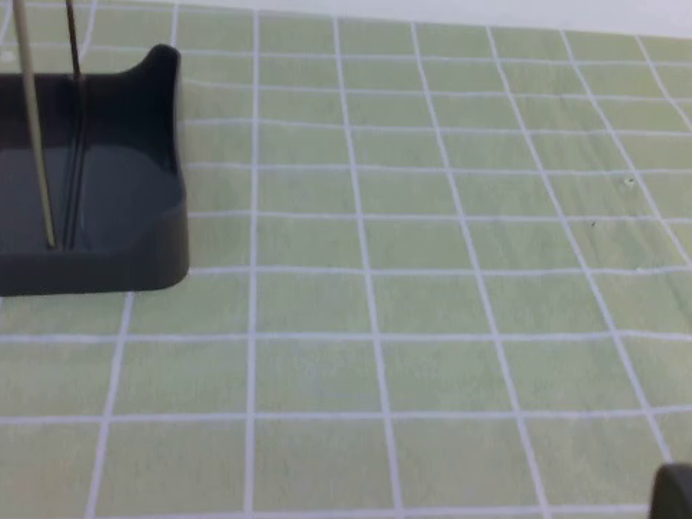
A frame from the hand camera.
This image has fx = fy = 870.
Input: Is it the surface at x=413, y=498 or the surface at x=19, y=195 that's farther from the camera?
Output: surface at x=19, y=195
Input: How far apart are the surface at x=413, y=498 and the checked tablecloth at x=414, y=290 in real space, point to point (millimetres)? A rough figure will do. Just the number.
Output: 105
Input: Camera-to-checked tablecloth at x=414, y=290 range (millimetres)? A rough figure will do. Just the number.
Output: 369
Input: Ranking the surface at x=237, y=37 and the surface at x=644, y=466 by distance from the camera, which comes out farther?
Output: surface at x=237, y=37
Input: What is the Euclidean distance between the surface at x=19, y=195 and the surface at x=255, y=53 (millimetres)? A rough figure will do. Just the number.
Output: 178
